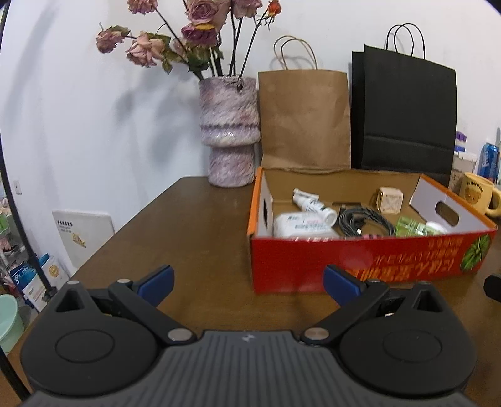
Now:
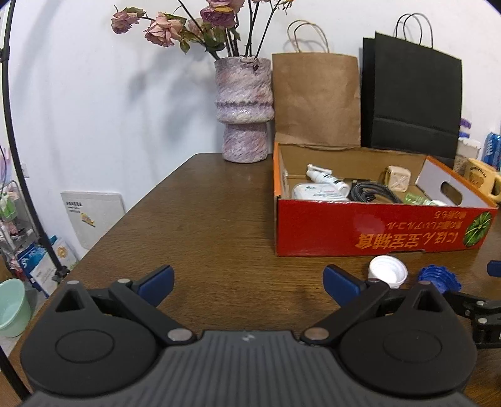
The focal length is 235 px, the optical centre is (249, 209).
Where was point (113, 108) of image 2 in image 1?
[101, 128]
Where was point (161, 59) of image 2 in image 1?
[149, 78]
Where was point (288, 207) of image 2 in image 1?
[262, 245]
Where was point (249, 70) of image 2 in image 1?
[233, 90]
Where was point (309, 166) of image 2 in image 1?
[295, 191]
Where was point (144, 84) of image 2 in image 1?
[131, 103]
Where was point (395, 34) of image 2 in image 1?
[385, 47]
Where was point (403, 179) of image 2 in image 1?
[396, 201]
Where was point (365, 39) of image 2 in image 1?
[354, 53]
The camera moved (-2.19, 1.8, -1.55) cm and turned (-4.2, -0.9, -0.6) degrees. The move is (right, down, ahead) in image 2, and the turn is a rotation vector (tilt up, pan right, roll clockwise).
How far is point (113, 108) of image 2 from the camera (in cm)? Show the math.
Match in image 1: (101, 128)
Lens distortion: too large to triangulate
Estimated depth ≈ 61.2 cm
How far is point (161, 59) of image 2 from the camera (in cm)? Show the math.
Match in image 1: (149, 78)
Lens distortion: too large to triangulate
Estimated depth ≈ 52.3 cm
